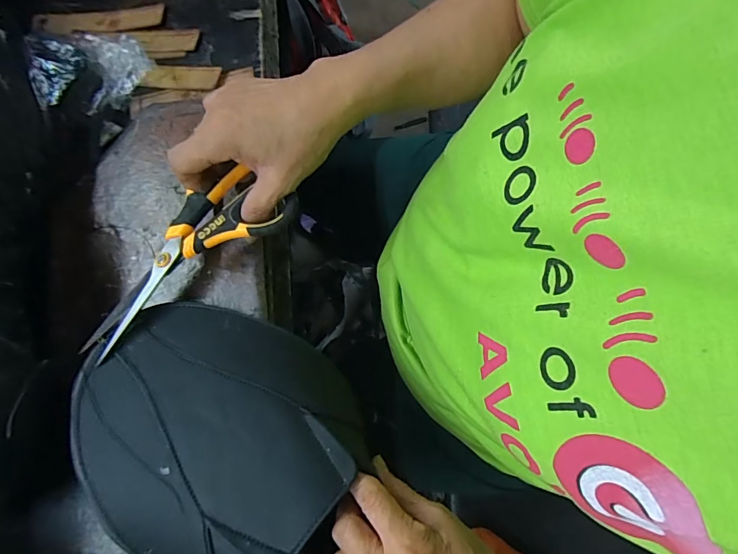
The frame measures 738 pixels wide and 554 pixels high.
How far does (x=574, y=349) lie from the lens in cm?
19.0

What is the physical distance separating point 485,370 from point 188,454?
0.641ft

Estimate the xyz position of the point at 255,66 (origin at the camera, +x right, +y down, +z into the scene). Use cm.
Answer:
(-10.8, -20.3, 42.5)

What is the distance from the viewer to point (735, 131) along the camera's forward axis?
135 millimetres

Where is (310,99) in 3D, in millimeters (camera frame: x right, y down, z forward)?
(-39, -121, 299)

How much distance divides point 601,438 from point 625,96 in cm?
14.4

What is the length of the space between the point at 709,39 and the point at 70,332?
425 millimetres

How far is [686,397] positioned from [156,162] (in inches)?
16.10

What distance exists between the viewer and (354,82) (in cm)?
30.6

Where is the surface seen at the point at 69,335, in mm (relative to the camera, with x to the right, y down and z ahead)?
(-235, 46, 349)

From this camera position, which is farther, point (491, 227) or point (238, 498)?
point (238, 498)

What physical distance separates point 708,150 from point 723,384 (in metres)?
0.079

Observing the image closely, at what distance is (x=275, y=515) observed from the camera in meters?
0.263

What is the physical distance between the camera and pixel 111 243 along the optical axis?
37.1 cm

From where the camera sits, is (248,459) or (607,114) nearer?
(607,114)

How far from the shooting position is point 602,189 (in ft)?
0.586

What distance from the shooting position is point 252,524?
261 mm

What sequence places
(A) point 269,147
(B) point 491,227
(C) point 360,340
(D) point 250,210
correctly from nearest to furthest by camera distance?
(B) point 491,227 → (A) point 269,147 → (D) point 250,210 → (C) point 360,340

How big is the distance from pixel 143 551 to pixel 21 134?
0.320 m

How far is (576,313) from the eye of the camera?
19.3 cm

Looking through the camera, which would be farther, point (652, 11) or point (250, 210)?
point (250, 210)

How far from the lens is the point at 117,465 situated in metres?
0.278

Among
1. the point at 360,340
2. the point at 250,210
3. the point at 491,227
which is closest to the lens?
the point at 491,227
